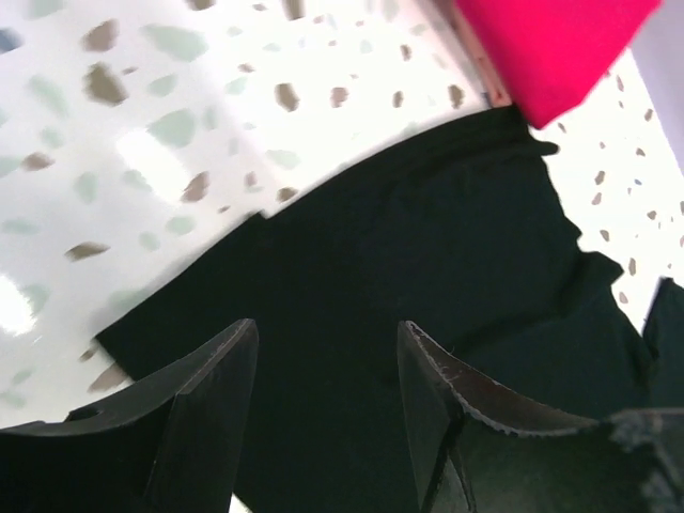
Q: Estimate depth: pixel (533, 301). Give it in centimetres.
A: 38.2 cm
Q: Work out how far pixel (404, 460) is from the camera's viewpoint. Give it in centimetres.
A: 32.1 cm
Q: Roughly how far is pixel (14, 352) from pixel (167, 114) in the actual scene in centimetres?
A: 15.2 cm
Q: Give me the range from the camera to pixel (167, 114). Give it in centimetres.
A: 24.4 cm
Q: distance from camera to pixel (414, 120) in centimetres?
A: 32.2 cm
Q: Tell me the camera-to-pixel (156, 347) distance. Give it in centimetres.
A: 24.3 cm
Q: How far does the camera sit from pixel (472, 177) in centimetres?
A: 34.4 cm
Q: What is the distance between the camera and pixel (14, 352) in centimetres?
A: 21.3 cm
